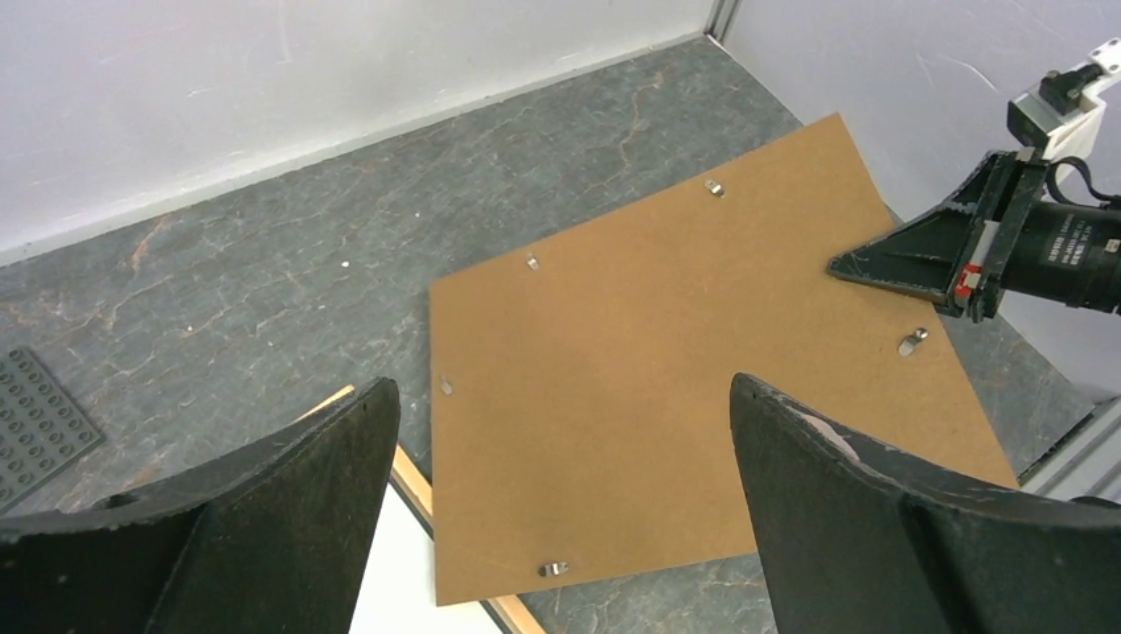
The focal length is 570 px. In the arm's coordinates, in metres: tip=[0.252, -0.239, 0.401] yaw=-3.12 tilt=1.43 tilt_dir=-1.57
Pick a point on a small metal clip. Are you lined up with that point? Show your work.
Small metal clip: at (916, 337)
Where the gripper would land, going straight down: (518, 568)
Error right in the image ≈ 0.249 m
Error up in the image ≈ 0.117 m
Image right, in the arm's axes = (cos(yaw), sin(yaw)) = (cos(-3.12), sin(-3.12)) = (-1.000, -0.022)
Image up, in the arm's axes = (-sin(yaw), cos(yaw)) = (0.022, -1.000)
Move = error right × image right + error up × image up = 0.249 × (-1.000, -0.022) + 0.117 × (0.022, -1.000) = (-0.246, -0.122) m
Target = tip + move = (0.252, -0.239) + (-0.246, -0.122) = (0.006, -0.361) m
Distance to move = √((-0.246)² + (-0.122)²) = 0.275 m
Lined up (within 0.02 m)? 0.275 ≥ 0.02, so no
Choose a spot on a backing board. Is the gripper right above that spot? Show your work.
Backing board: at (600, 329)
Where the gripper would land, going straight down: (518, 568)
Error right in the image ≈ 0.061 m
Error up in the image ≈ 0.180 m
Image right, in the arm's axes = (cos(yaw), sin(yaw)) = (cos(-3.12), sin(-3.12)) = (-1.000, -0.022)
Image up, in the arm's axes = (-sin(yaw), cos(yaw)) = (0.022, -1.000)
Move = error right × image right + error up × image up = 0.061 × (-1.000, -0.022) + 0.180 × (0.022, -1.000) = (-0.057, -0.181) m
Target = tip + move = (0.252, -0.239) + (-0.057, -0.181) = (0.195, -0.420) m
Distance to move = √((-0.057)² + (-0.181)²) = 0.190 m
Lined up (within 0.02 m)? 0.190 ≥ 0.02, so no
